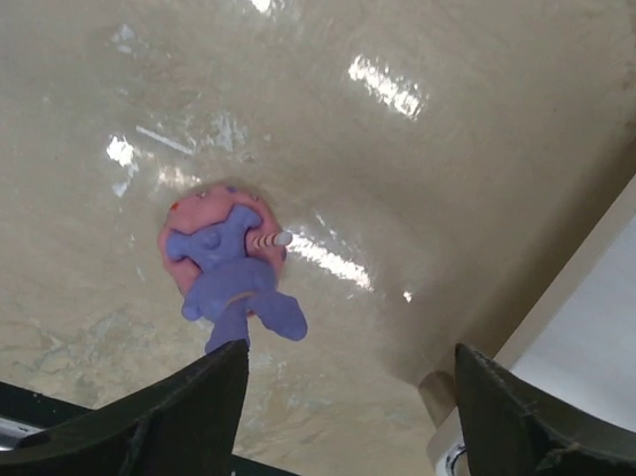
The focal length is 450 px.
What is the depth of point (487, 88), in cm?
22.6
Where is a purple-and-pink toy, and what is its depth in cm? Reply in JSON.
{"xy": [222, 240], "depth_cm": 21.8}
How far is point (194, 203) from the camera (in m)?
0.22
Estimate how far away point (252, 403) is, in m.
0.27
